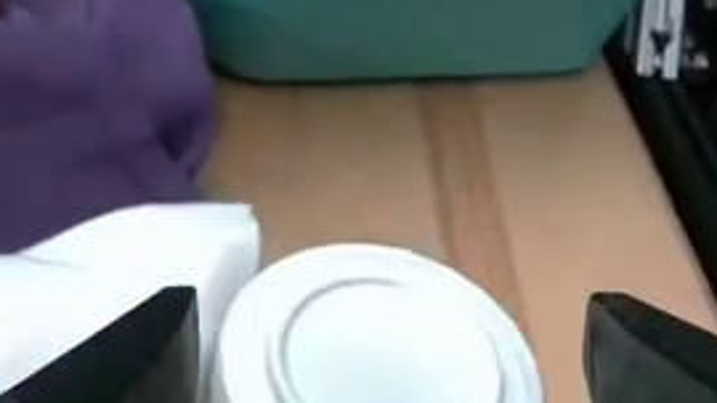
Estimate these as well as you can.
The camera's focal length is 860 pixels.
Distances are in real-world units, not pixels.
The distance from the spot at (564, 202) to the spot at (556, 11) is 7.8 cm.
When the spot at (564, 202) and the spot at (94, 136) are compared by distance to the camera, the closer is the spot at (94, 136).
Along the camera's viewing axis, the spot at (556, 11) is 34.2 cm out.
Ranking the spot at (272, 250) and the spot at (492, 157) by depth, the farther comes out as the spot at (492, 157).
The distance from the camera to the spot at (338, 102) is 33.5 cm.
